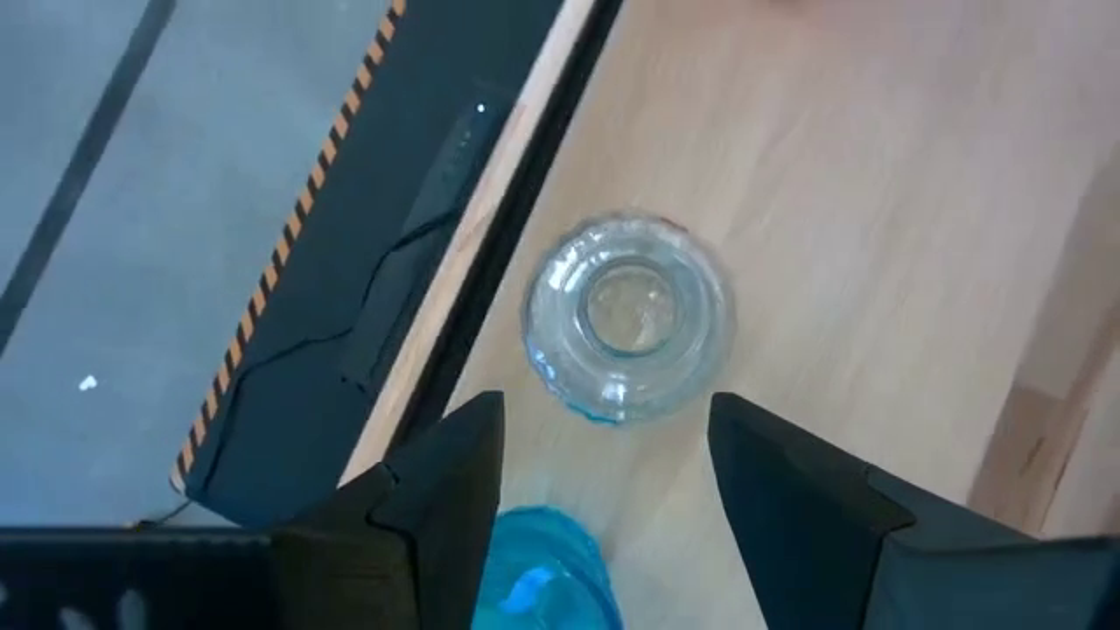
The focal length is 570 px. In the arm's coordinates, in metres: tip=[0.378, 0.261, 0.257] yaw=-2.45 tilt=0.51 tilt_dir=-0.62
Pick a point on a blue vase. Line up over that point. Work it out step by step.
Blue vase: pixel (550, 553)
Spot straight below the gripper: (623, 415)
Error right in the picture ≈ -0.029 m
Error up in the picture ≈ -0.049 m
Picture right, in the arm's axes = (cos(yaw), sin(yaw)) = (cos(-2.45), sin(-2.45)) = (-0.770, -0.638)
Picture up, in the arm's axes = (-sin(yaw), cos(yaw)) = (0.638, -0.770)
Move = error right * picture right + error up * picture up = -0.029 * (-0.770, -0.638) + (-0.049) * (0.638, -0.770) = (-0.009, 0.056) m
New position = tip + move = (0.378, 0.261) + (-0.009, 0.056) = (0.369, 0.317) m
Length of the move = sqrt((-0.009)^2 + 0.056^2) = 0.057 m
Lined up before moving (within 0.02 m)? 0.057 >= 0.02, so no
